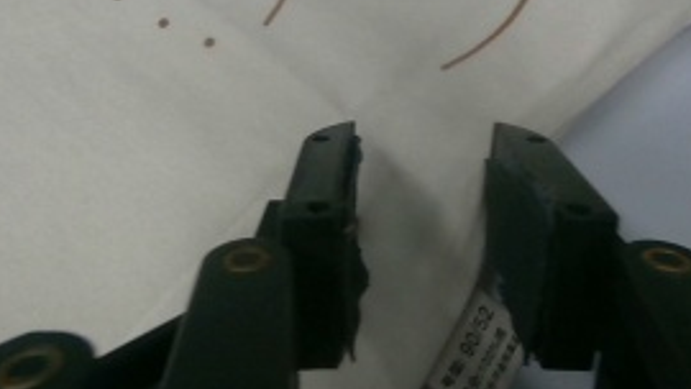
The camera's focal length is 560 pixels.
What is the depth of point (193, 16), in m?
0.131
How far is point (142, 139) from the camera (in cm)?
11.7
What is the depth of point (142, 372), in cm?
6.2
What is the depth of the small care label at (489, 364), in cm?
9.3
